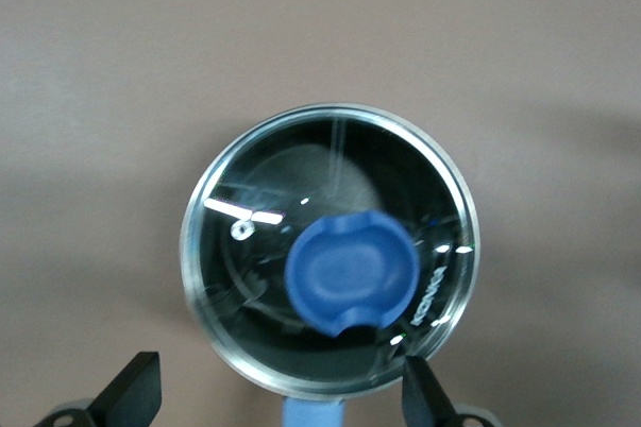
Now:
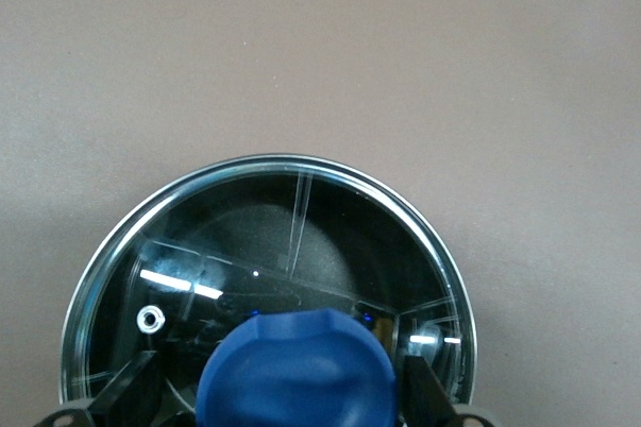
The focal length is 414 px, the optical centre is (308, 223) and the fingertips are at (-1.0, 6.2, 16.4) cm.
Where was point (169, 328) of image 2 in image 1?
[256, 235]
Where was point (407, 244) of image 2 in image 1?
[425, 170]
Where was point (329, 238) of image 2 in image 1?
[361, 169]
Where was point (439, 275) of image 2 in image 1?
[452, 195]
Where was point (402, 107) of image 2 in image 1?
[419, 52]
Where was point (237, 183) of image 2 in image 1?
[288, 129]
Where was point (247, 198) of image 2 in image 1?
[292, 140]
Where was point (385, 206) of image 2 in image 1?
[407, 141]
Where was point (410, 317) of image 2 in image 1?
[429, 230]
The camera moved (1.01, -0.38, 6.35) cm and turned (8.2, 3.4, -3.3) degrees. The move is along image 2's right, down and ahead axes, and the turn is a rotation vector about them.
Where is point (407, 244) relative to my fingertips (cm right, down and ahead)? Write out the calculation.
Match in image 1: (425, 170)
Lens distortion: small, but the parallax is too slight for a reliable depth
Depth ≈ 19.5 cm
Right of the camera = (x − centre x) × depth ÷ focal length = (407 − 308) × 19.5 ÷ 414 = 4.7 cm
Down from the camera = (y − centre y) × depth ÷ focal length = (244 − 223) × 19.5 ÷ 414 = 1.0 cm
Offset = (right, down, depth) − fingertips = (4.7, 1.0, 19.5) − (-1.0, 6.2, 16.4) = (5.7, -5.2, 3.1) cm
Would the fingertips close on that exact spot? no
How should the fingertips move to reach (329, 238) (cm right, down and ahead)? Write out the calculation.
Match in image 1: (361, 169)
Lens distortion: small
Without the rotation = (361, 169) rotated by (-8.2, -3.4, 3.3) degrees = (337, 231)
Shift in x = 337 − 329 = 8 px, too small to triangulate
Depth ≈ 23.5 cm
Right of the camera = (x − centre x) × depth ÷ focal length = (329 − 308) × 23.5 ÷ 414 = 1.2 cm
Down from the camera = (y − centre y) × depth ÷ focal length = (238 − 223) × 23.5 ÷ 414 = 0.9 cm
Offset = (right, down, depth) − fingertips = (1.2, 0.9, 23.5) − (-1.0, 6.2, 16.4) = (2.2, -5.3, 7.1) cm
Would the fingertips close on that exact spot? no
